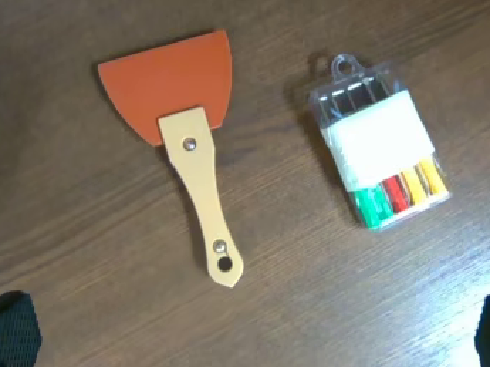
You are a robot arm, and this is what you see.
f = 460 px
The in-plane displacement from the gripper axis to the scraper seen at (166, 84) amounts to 0.066 meters left and 0.029 meters down.
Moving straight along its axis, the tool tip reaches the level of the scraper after 0.258 meters.
